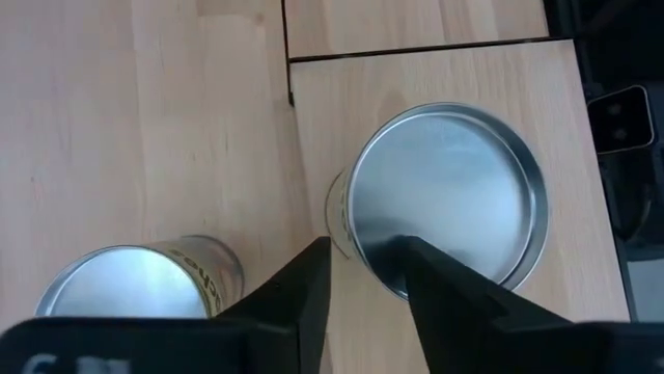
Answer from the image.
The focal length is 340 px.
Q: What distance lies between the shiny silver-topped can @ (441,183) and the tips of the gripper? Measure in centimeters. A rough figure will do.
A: Roughly 3 cm.
